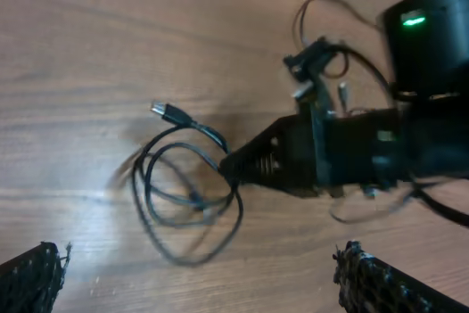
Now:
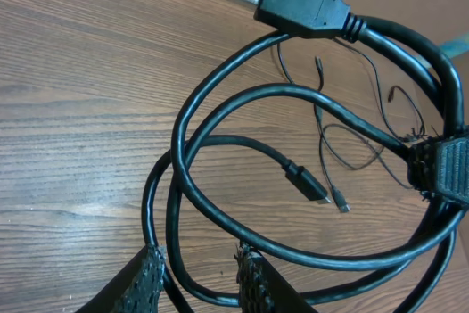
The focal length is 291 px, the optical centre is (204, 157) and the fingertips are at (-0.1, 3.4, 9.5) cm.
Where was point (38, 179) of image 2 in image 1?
[64, 166]
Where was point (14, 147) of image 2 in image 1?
[40, 134]
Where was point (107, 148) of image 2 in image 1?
[129, 135]
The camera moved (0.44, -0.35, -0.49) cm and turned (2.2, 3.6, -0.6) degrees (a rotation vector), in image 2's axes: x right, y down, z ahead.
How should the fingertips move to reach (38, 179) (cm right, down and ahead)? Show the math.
Same point in image 1: (64, 166)
Lens distortion: small
Corrected for the turn = (64, 166) rotated by (-2.2, -3.6, 0.6) degrees = (40, 176)
Disparity in y = 176 - 179 = -3 px, too small to triangulate
Depth by eye: about 27.3 cm
Right of the camera = (x - centre x) * depth / focal length = (38 - 204) * 27.3 / 291 = -15.6 cm
Down from the camera = (y - centre y) * depth / focal length = (179 - 157) * 27.3 / 291 = 2.1 cm
From the fingertips = (right, down, depth) - fingertips = (-15.6, 2.1, 27.3) - (-0.1, 3.4, 9.5) = (-15.5, -1.3, 17.8) cm
Between the fingers? no
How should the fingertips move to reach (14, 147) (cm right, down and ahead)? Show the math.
Same point in image 1: (40, 134)
Lens distortion: small
Corrected for the turn = (40, 134) rotated by (-2.2, -3.6, 0.6) degrees = (16, 143)
Disparity in y = 143 - 147 = -4 px, too small to triangulate
Depth by eye: about 27.0 cm
Right of the camera: about -17.8 cm
Down from the camera: about -0.9 cm
From the fingertips = (right, down, depth) - fingertips = (-17.8, -0.9, 27.0) - (-0.1, 3.4, 9.5) = (-17.7, -4.3, 17.5) cm
Between the fingers? no
